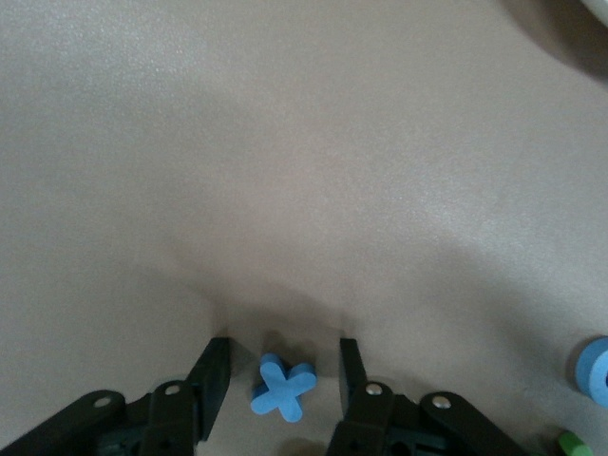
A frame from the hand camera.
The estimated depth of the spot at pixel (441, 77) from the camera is 14.3 centimetres.
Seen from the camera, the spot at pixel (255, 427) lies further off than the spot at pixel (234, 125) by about 2.2 centimetres.
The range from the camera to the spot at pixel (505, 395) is 16.9 centimetres.
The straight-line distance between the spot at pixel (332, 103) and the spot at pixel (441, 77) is 4.4 centimetres.
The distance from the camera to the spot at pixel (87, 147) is 13.8 centimetres.
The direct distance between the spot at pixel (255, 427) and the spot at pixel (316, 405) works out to 2.9 centimetres.
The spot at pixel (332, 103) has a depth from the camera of 14.2 centimetres.
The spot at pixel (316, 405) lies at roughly 16.2 centimetres from the camera.
